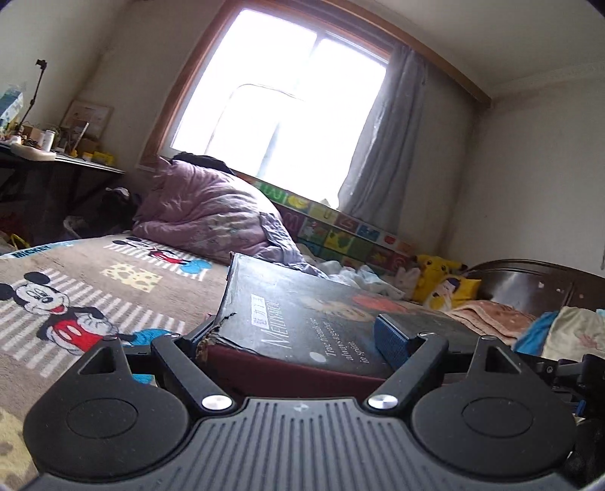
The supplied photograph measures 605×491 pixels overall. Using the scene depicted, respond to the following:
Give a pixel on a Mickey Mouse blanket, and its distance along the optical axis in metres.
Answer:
(76, 295), 0.387 metres

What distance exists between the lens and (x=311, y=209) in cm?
171.1

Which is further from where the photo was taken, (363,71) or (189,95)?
(363,71)

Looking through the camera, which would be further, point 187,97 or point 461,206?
point 461,206

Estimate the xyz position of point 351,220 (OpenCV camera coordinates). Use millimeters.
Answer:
(329, -195, 1776)

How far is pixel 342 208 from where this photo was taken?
5.750 ft

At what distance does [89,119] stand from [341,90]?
171.3 cm

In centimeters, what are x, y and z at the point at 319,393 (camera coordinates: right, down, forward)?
(0.8, 5.6, 10.2)

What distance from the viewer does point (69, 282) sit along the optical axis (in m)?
0.41

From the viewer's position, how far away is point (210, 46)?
1.44 m

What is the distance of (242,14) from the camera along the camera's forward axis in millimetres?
1483

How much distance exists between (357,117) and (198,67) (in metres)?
1.11

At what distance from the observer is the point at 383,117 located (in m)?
1.65

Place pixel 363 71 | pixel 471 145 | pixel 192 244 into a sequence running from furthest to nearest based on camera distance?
pixel 471 145 > pixel 363 71 > pixel 192 244

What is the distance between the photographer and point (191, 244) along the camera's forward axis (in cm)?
103.0

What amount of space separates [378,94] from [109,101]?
180.6cm

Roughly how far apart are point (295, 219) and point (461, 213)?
4.300 feet

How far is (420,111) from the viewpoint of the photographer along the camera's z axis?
5.643ft
